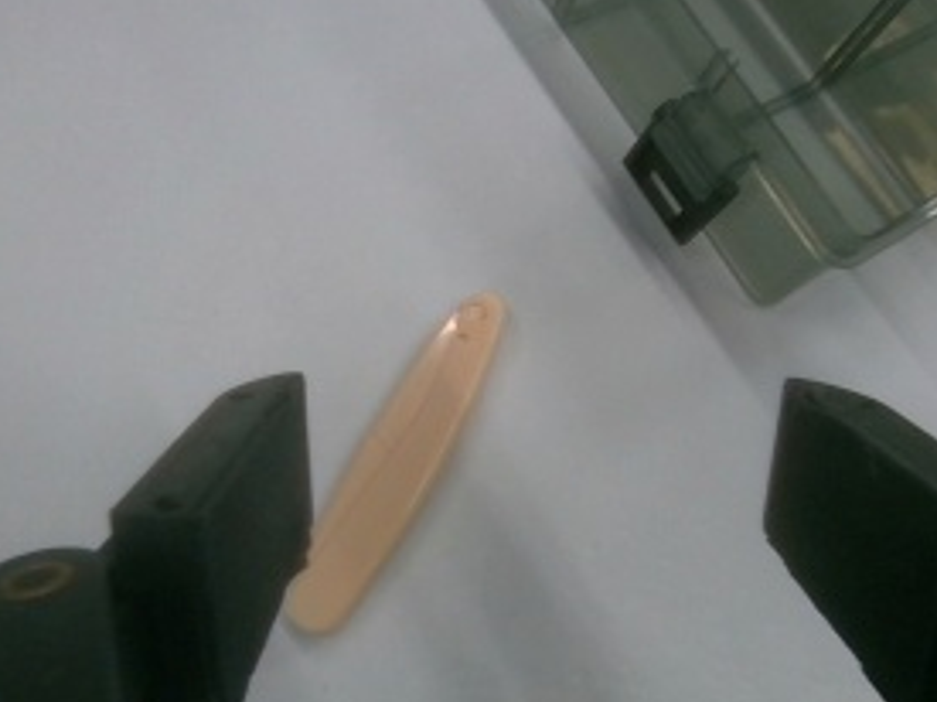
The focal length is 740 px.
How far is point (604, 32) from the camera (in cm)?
18.8
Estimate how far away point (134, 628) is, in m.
0.067
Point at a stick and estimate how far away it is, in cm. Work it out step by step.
Location: (400, 458)
Edge pixels: (303, 631), (490, 295)
Apparent size = sqrt((490 - 303)^2 + (631 - 295)^2) = 385 px
True size: about 8.5 cm
Depth = focal length * true size / apparent size = 740 * 8.5 / 385 = 16.3 cm
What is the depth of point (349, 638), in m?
0.151
